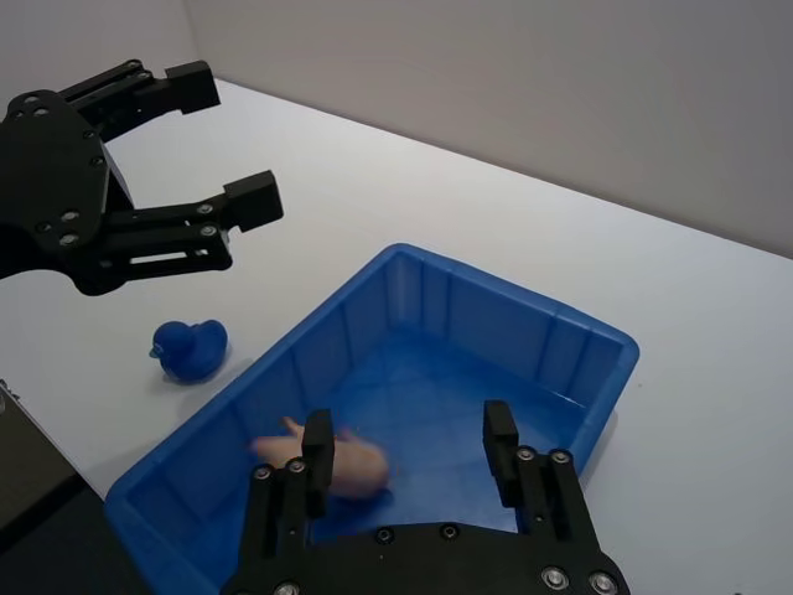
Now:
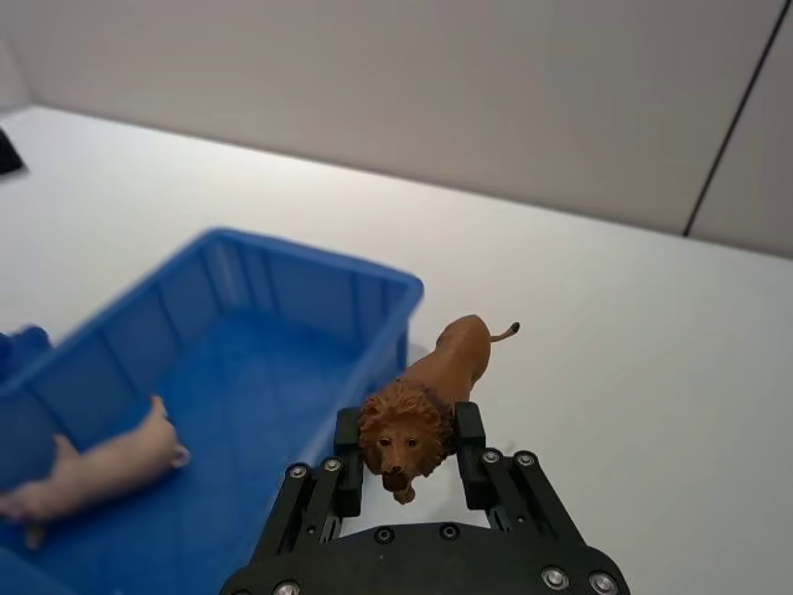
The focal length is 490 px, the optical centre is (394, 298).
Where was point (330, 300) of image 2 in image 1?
[515, 339]
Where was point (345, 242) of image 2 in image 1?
[514, 261]
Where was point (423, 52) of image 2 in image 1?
[631, 55]
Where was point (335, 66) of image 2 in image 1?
[521, 63]
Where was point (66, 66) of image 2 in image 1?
[238, 42]
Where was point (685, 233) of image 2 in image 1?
out of view
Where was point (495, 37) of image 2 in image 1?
[732, 43]
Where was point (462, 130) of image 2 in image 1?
[660, 147]
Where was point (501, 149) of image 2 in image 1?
[705, 172]
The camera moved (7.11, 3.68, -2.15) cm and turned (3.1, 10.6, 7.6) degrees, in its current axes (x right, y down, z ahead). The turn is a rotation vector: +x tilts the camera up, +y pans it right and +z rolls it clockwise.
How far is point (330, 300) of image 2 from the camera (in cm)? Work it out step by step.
In image 1: (515, 339)
Lens distortion: small
With the camera's turn undone = (515, 339) rotated by (-3.1, -10.6, -7.6) degrees = (429, 354)
Parallax in x = 429 - 330 = 99 px
Pixels from centre = 429 - 394 = 35 px
Depth = (focal length × move right - pixels from centre × move ahead) / parallax = (490 × 7.11 - 35 × (-2.15)) / 99 = (3483.9 - (-75.25)) / 99 = 3559.15 / 99 = 36.0 cm
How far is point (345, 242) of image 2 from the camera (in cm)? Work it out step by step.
In image 1: (514, 261)
Lens distortion: small
With the camera's turn undone = (514, 261) rotated by (-3.1, -10.6, -7.6) degrees = (417, 279)
Parallax in x = 417 - 345 = 72 px
Pixels from centre = 417 - 394 = 23 px
Depth = (focal length × move right - pixels from centre × move ahead) / parallax = (490 × 7.11 - 23 × (-2.15)) / 72 = (3483.9 - (-49.45)) / 72 = 3533.35 / 72 = 49.1 cm
